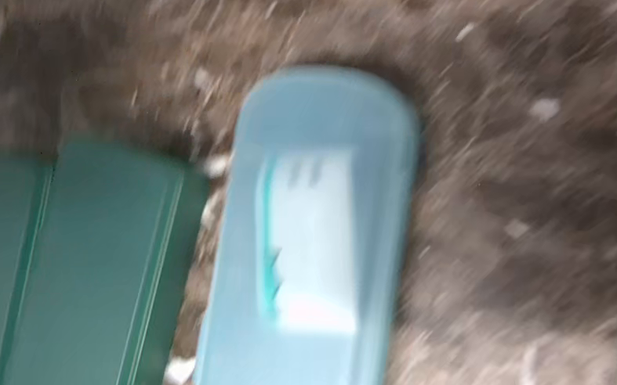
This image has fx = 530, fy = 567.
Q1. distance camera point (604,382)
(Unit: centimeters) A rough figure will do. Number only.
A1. 16

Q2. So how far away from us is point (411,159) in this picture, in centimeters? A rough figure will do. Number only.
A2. 18

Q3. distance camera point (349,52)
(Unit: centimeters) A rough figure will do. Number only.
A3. 21

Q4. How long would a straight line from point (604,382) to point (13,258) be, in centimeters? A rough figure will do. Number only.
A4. 26

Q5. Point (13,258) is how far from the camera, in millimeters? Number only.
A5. 275

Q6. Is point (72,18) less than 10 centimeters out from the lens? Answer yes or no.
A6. no

